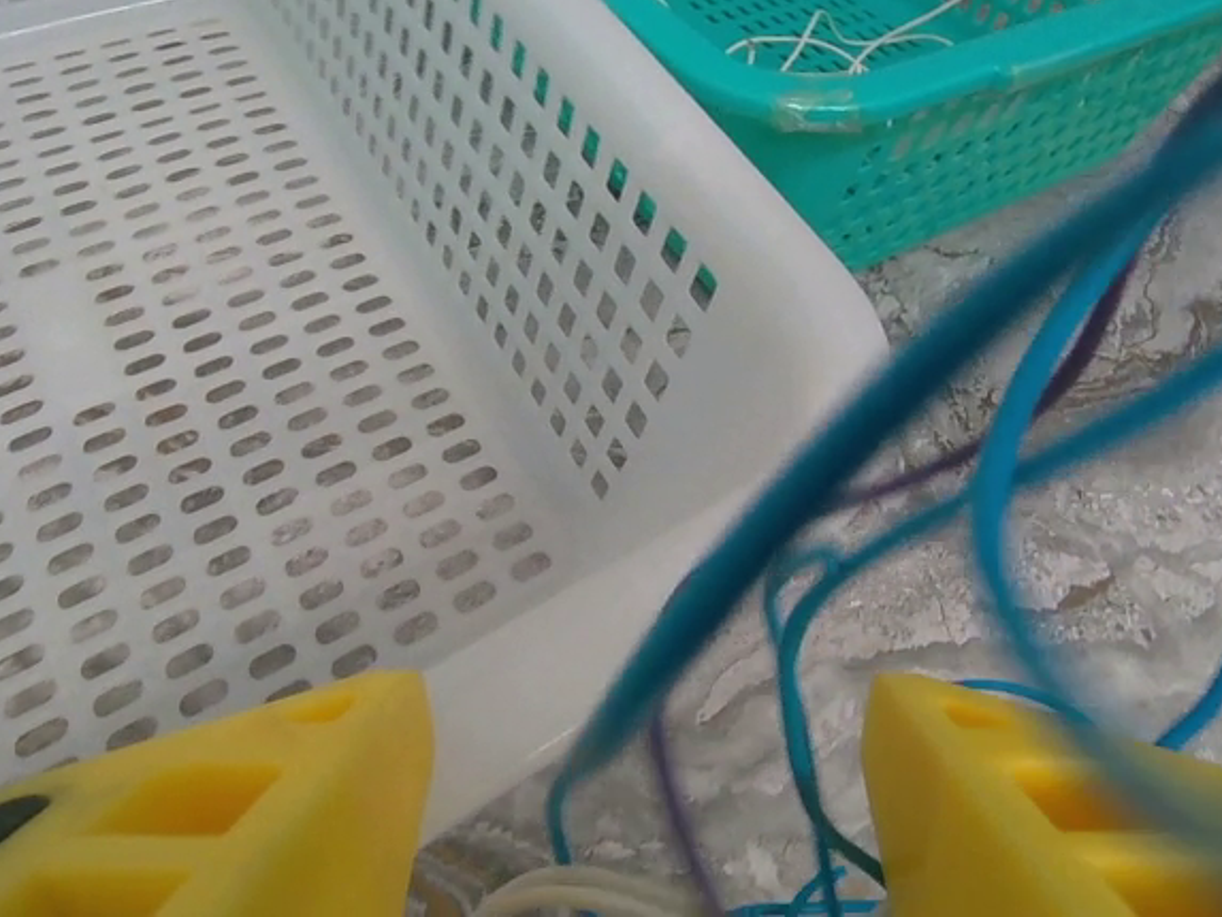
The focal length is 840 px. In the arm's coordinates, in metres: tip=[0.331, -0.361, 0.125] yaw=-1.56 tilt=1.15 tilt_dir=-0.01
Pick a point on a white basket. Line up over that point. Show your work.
White basket: at (382, 331)
Where the gripper would land: (620, 901)
Error right in the image ≈ -0.071 m
Error up in the image ≈ 0.136 m
Image right, in the arm's axes = (cos(yaw), sin(yaw)) = (cos(-1.56), sin(-1.56)) = (0.011, -1.000)
Image up, in the arm's axes = (-sin(yaw), cos(yaw)) = (1.000, 0.011)
Move = error right × image right + error up × image up = -0.071 × (0.011, -1.000) + 0.136 × (1.000, 0.011) = (0.135, 0.072) m
Goal = tip + move = (0.331, -0.361) + (0.135, 0.072) = (0.466, -0.289) m
Distance to move = √(0.135² + 0.072²) = 0.153 m
Lined up before moving (within 0.02 m)? 0.153 ≥ 0.02, so no
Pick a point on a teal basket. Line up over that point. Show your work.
Teal basket: at (905, 150)
Where the gripper would land: (620, 901)
Error right in the image ≈ 0.070 m
Error up in the image ≈ 0.160 m
Image right, in the arm's axes = (cos(yaw), sin(yaw)) = (cos(-1.56), sin(-1.56)) = (0.011, -1.000)
Image up, in the arm's axes = (-sin(yaw), cos(yaw)) = (1.000, 0.011)
Move = error right × image right + error up × image up = 0.070 × (0.011, -1.000) + 0.160 × (1.000, 0.011) = (0.161, -0.068) m
Goal = tip + move = (0.331, -0.361) + (0.161, -0.068) = (0.492, -0.429) m
Distance to move = √(0.161² + (-0.068)²) = 0.175 m
Lined up before moving (within 0.02 m)? 0.175 ≥ 0.02, so no
